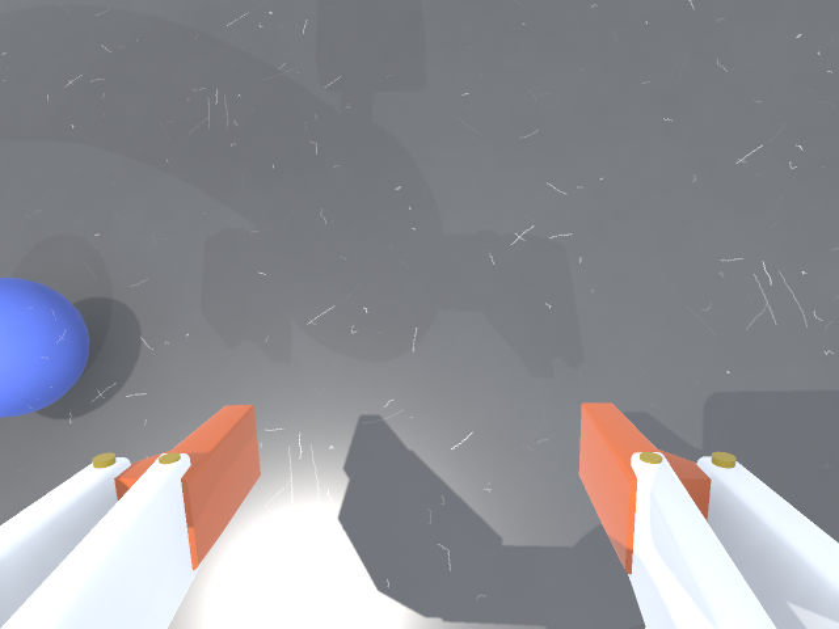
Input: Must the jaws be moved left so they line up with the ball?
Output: Yep.
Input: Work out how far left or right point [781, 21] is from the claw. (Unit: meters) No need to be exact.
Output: Right by 0.16 m.
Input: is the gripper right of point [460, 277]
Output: Nope.
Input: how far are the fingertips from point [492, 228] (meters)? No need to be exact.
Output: 0.12 m.
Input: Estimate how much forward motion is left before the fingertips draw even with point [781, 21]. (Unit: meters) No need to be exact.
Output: 0.14 m.
